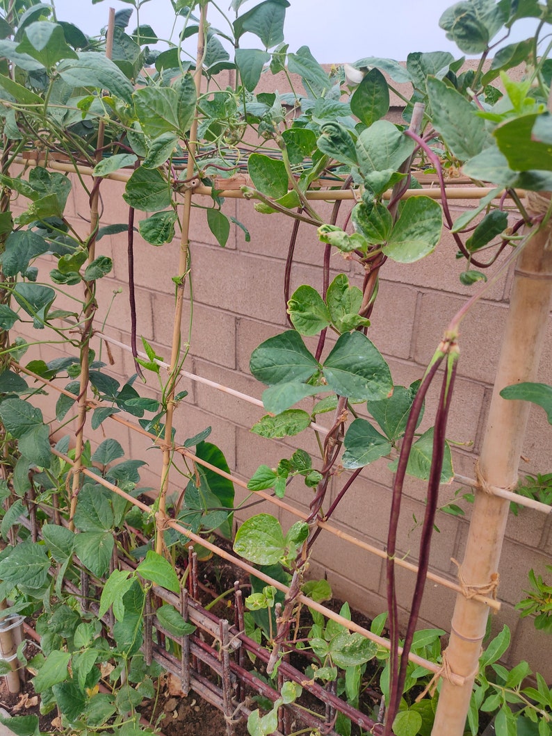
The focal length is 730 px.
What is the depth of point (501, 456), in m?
1.215
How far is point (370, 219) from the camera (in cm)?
114.6
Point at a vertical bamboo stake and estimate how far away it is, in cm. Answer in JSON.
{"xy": [181, 295], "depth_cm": 158.3}
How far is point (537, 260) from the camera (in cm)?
111.3
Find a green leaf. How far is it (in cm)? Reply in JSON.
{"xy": [456, 120], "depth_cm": 103.2}
